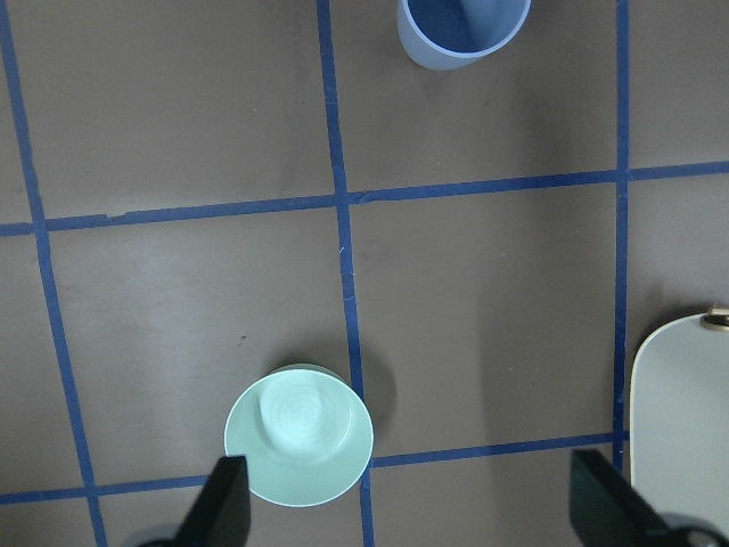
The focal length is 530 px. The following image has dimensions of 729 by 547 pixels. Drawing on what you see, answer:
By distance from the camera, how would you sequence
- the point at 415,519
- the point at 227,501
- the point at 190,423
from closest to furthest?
the point at 227,501 → the point at 190,423 → the point at 415,519

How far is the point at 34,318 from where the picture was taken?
43.9 centimetres

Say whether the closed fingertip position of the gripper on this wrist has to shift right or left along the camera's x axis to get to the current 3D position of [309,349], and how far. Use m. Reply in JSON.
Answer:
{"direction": "left", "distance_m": 0.061}

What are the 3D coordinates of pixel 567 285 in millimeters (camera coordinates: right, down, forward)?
(174, 10, 458)

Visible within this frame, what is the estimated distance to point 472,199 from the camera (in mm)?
439

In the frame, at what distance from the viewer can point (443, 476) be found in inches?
19.16

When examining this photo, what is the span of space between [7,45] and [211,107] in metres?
0.158

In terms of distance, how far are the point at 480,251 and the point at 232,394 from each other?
9.69 inches

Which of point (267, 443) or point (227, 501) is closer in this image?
point (227, 501)

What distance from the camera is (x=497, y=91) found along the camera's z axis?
42.4 cm

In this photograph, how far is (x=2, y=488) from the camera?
0.466 meters

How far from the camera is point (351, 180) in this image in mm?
431

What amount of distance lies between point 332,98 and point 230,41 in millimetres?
88

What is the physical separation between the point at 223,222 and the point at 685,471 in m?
0.475

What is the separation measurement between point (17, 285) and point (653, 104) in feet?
1.776

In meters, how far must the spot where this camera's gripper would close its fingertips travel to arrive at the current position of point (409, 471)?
0.347

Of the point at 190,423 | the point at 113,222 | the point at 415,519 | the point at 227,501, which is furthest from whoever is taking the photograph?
the point at 415,519

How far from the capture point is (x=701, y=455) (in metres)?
0.489

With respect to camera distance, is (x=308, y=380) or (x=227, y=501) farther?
(x=308, y=380)

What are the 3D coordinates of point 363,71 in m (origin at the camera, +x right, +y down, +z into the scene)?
(-0.002, -0.159, 0.416)

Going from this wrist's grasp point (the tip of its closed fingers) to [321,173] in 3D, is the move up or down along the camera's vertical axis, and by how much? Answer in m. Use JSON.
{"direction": "up", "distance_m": 0.138}

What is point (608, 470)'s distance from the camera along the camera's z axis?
0.130 meters

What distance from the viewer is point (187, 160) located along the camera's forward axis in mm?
421

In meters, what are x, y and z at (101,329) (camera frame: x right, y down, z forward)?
(-0.222, 0.047, 0.444)

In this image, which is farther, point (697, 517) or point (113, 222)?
point (697, 517)

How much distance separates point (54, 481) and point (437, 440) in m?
0.344

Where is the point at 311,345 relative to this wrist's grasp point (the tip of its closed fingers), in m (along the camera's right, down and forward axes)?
(-0.059, 0.005, 0.296)
